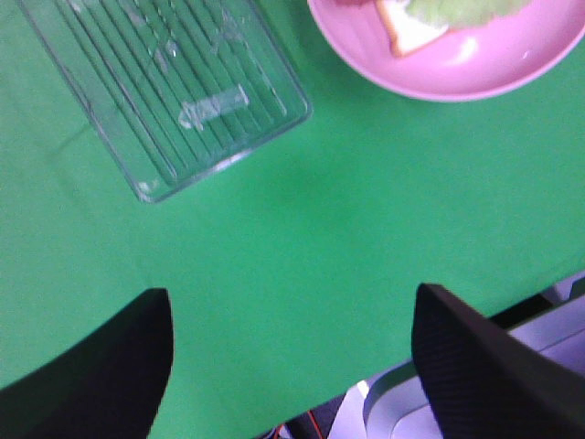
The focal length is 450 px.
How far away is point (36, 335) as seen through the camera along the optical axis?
14.44 inches

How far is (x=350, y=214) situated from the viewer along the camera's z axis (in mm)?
352

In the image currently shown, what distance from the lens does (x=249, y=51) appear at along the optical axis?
34.1 cm

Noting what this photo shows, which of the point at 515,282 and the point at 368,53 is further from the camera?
the point at 515,282

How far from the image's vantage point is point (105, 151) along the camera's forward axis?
35.2cm

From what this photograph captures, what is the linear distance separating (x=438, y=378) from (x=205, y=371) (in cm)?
29.8

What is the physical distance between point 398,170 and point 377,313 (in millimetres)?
114

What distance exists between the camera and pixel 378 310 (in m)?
0.36

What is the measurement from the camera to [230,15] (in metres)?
0.34

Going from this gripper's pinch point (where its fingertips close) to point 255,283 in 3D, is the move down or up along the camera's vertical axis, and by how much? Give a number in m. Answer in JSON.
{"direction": "down", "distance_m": 0.035}

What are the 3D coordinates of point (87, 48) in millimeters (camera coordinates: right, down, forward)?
(-154, -115, 345)

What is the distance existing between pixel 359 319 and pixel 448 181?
0.422ft

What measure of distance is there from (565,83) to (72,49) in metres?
0.37

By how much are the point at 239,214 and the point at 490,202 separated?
194 mm

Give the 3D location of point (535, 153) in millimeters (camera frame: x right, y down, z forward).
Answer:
(185, -35, 345)

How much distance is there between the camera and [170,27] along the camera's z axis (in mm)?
342

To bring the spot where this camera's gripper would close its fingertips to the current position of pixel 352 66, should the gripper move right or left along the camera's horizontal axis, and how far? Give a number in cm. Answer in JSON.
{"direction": "right", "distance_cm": 4.3}

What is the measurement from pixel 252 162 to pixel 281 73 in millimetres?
71

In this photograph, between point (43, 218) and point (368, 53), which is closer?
point (368, 53)

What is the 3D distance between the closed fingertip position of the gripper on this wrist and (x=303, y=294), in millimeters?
242

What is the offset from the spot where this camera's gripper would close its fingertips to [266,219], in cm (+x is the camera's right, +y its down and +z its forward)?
(-1.9, -1.6, 23.3)

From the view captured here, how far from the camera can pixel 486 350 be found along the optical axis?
84 mm

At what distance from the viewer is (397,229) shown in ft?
1.16

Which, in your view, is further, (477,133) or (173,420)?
(173,420)

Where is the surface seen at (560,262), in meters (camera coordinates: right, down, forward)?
(0.210, 0.049, 0.353)
